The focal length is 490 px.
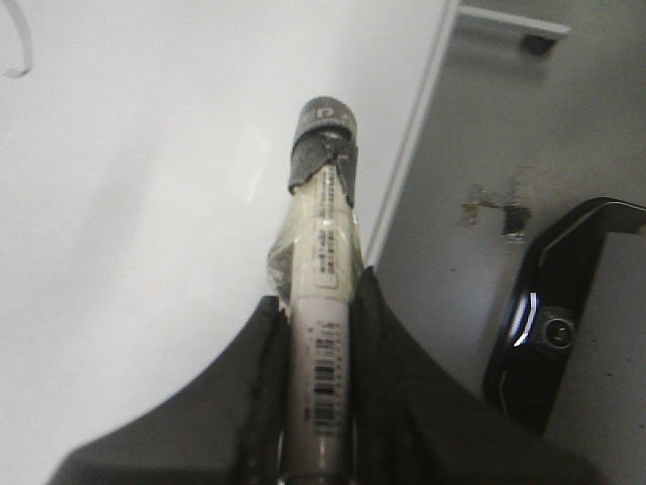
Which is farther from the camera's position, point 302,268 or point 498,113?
point 498,113

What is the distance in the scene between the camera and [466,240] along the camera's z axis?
1029 millimetres

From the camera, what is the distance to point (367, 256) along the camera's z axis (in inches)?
16.62

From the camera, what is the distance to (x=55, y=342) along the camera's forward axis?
0.894 feet

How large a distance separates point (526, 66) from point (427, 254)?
1.461ft

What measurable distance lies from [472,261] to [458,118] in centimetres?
30.5

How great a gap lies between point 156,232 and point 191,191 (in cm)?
3.2

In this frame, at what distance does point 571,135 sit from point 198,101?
0.924m

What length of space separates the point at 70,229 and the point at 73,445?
0.118 m

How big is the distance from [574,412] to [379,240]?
19.97 inches

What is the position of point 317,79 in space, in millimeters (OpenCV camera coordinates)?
(-4, -98, 347)

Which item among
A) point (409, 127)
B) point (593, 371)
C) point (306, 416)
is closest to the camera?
point (306, 416)

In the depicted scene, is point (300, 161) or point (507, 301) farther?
point (507, 301)

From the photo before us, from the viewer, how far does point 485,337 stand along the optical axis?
99.8 centimetres

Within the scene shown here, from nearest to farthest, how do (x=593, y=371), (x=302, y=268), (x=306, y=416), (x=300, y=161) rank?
1. (x=306, y=416)
2. (x=302, y=268)
3. (x=300, y=161)
4. (x=593, y=371)

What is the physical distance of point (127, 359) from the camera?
29.4cm

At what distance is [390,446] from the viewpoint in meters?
0.080

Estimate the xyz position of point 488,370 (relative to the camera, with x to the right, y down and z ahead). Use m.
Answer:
(0.325, 0.297, 0.986)

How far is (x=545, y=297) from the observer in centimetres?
87.6

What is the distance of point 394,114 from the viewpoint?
0.409 m

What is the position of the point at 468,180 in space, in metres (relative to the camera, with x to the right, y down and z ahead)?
(0.305, -0.083, 1.042)

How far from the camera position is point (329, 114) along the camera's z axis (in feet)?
0.482

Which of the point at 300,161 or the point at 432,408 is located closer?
the point at 432,408
